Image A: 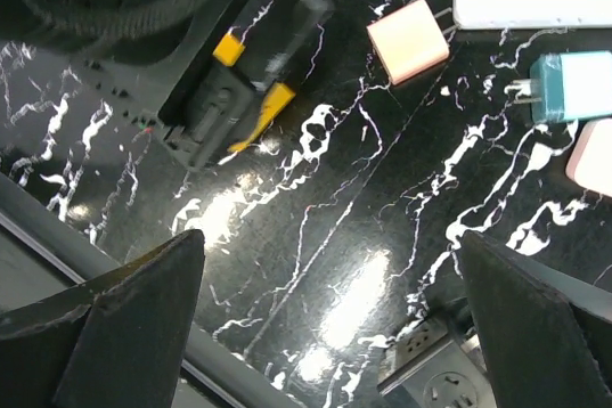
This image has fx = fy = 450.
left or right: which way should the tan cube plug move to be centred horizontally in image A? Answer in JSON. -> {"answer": "left"}
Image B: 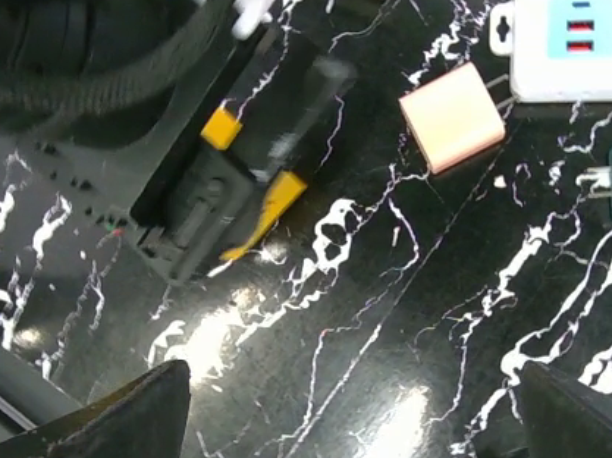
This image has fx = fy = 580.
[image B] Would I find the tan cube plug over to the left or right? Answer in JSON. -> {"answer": "right"}
